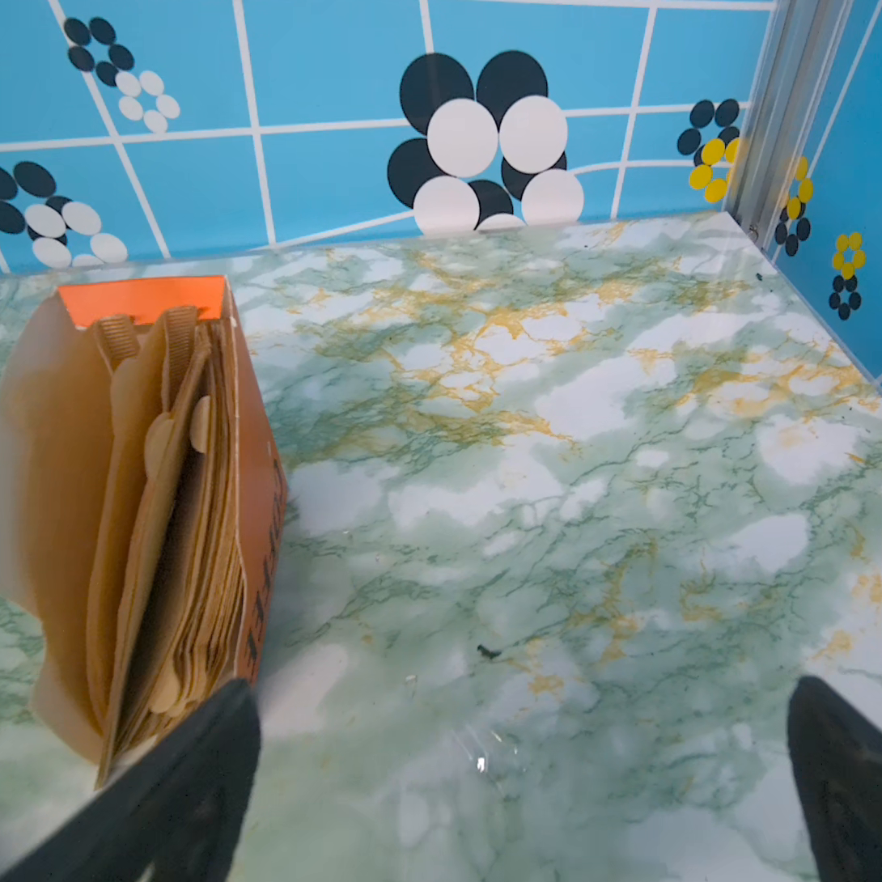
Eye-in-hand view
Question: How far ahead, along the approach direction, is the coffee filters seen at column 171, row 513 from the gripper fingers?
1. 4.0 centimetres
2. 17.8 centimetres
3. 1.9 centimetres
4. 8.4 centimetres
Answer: 4.

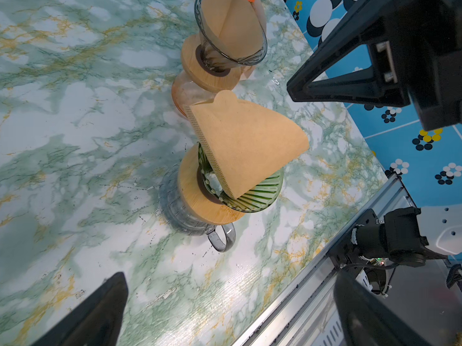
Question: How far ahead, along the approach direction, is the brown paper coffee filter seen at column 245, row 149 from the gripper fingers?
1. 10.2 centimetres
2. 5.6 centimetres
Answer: 1.

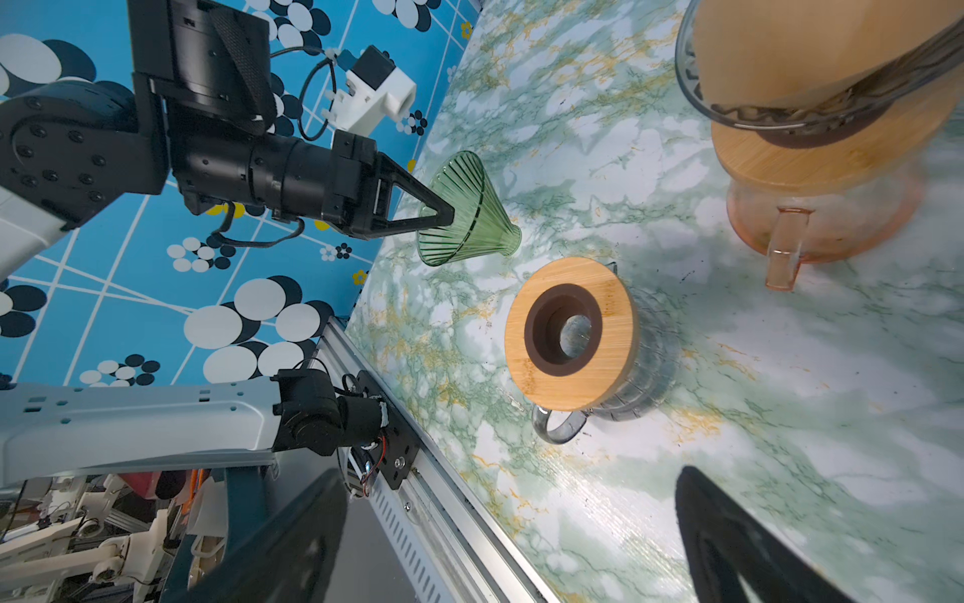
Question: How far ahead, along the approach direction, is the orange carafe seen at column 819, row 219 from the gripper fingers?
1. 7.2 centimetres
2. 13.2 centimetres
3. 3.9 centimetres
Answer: 2.

